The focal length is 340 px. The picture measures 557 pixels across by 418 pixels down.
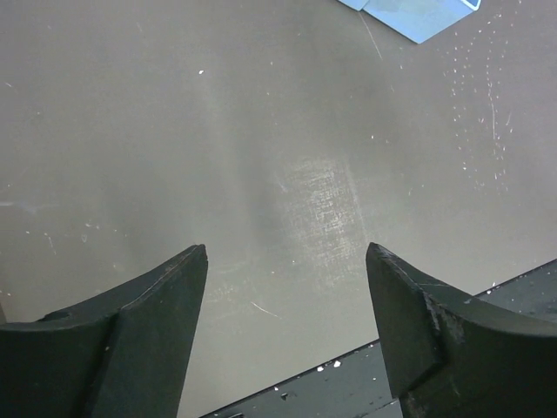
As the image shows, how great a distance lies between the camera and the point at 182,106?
0.943 ft

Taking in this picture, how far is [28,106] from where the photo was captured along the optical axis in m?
0.259

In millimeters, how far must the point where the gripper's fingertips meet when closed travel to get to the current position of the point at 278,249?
161

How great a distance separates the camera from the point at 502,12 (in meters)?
0.369

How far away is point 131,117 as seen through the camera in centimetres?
27.8

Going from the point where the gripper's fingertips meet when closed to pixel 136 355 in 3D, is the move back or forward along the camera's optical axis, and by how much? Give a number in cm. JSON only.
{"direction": "back", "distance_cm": 6.8}

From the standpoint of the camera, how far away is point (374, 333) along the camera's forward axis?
333 millimetres

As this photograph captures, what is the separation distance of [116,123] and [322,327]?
0.836 feet

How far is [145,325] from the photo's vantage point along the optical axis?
8.7cm

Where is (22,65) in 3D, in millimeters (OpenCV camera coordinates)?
(-200, -110, 258)

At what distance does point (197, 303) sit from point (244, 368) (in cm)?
19.8

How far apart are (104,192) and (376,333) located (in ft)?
0.917

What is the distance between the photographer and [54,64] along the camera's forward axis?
0.864 ft

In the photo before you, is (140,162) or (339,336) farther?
(339,336)

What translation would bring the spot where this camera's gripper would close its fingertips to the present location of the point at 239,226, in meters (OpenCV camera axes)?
(-0.039, -0.004, 0.151)

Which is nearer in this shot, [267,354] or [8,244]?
[8,244]

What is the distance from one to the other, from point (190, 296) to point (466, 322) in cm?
9.2

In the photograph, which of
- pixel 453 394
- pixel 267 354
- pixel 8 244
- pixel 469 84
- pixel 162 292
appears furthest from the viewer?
pixel 469 84

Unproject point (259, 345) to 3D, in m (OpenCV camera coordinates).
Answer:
(-0.021, 0.122, 0.305)

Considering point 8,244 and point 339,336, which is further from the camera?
point 339,336

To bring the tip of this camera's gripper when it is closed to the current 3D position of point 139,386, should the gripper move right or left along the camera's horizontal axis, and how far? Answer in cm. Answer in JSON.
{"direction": "left", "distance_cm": 3.7}

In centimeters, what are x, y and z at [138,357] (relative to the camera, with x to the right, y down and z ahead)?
(-3.6, 3.6, 8.3)

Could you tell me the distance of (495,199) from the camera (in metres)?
0.369

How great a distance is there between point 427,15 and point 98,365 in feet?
1.142

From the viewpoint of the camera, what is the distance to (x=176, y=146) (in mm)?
287

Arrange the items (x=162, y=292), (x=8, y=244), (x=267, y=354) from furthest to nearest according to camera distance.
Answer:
(x=267, y=354), (x=8, y=244), (x=162, y=292)

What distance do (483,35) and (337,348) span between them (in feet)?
1.190
